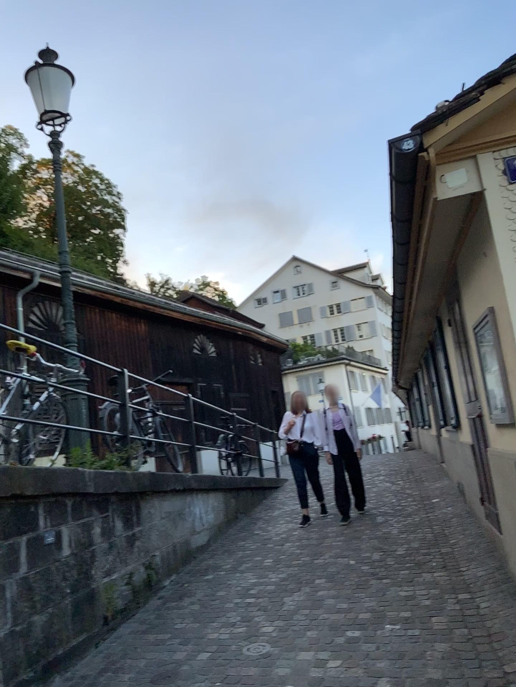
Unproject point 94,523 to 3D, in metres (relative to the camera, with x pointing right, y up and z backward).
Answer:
(-1.23, -1.42, -4.35)

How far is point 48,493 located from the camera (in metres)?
3.78

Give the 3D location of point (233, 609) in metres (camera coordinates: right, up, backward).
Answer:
(-0.18, -2.11, -4.43)

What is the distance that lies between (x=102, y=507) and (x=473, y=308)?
10.4 feet

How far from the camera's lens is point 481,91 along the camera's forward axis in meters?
3.08

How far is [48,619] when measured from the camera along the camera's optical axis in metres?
3.65

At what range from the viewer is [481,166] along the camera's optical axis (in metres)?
3.31

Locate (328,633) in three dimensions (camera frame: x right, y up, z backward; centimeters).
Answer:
(47, -196, -378)

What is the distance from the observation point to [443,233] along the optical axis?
12.8 ft

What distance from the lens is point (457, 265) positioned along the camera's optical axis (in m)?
4.29

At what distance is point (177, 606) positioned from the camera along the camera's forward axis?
464 centimetres

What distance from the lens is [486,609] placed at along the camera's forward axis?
3.84 metres

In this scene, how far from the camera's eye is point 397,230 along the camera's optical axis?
428 centimetres

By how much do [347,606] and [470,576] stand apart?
41.1 inches
